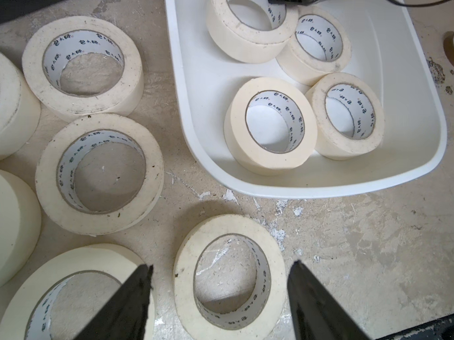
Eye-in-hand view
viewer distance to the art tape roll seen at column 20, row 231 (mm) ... 193
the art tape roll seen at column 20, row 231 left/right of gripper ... left
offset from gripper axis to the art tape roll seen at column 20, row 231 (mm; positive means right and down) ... -178, 58
